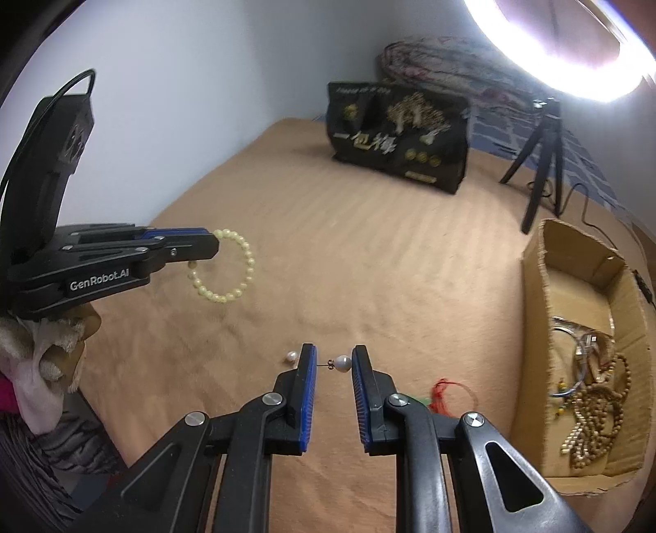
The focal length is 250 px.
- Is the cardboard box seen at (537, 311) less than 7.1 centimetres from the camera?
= no
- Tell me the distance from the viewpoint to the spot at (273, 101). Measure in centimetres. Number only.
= 52.8
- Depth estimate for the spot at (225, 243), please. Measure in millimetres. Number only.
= 319
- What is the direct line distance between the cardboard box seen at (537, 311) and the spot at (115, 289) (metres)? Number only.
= 0.281
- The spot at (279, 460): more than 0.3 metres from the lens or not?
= no
